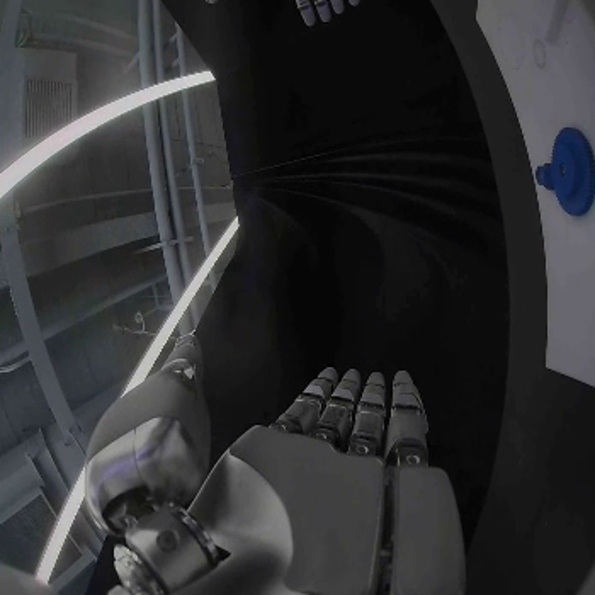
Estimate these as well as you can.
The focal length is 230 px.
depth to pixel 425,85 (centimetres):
78
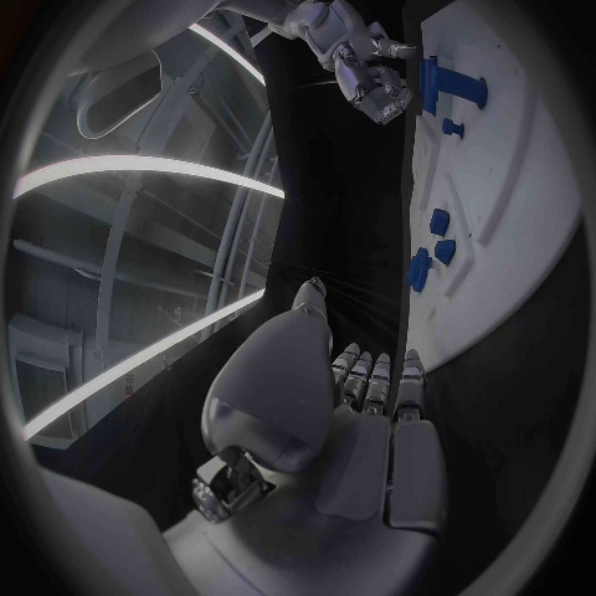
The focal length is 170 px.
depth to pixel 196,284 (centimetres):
218
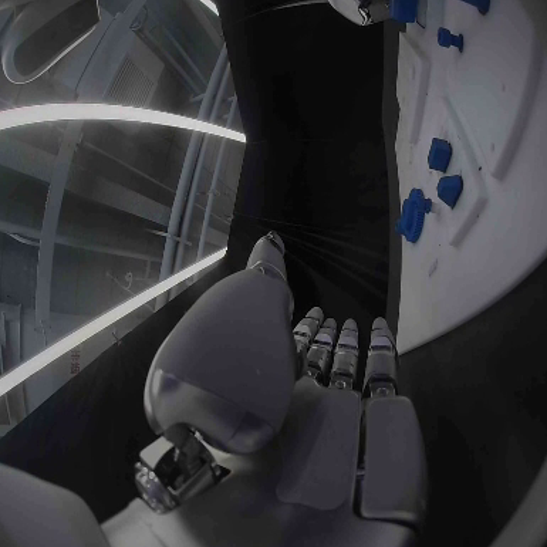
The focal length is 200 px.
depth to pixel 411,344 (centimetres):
17
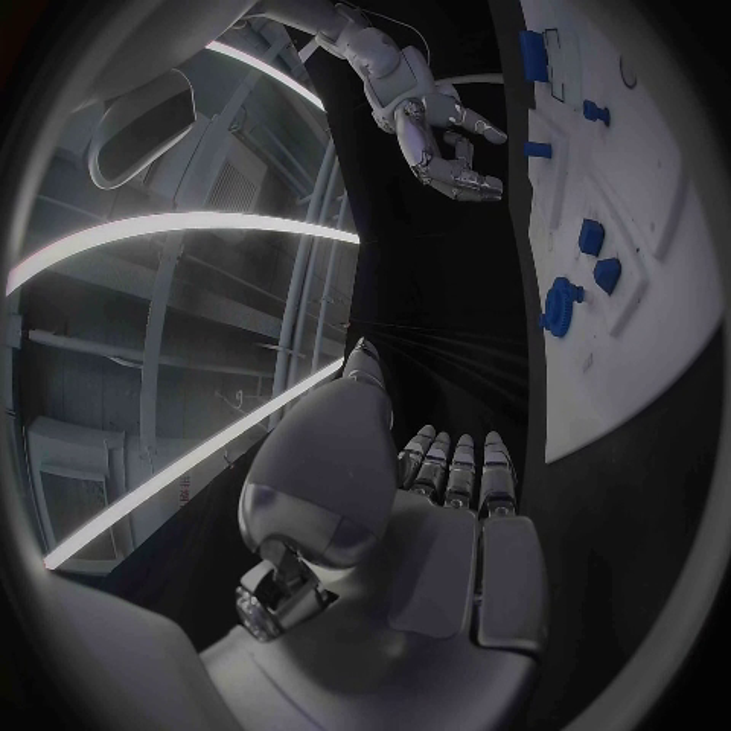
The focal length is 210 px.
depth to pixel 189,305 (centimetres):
150
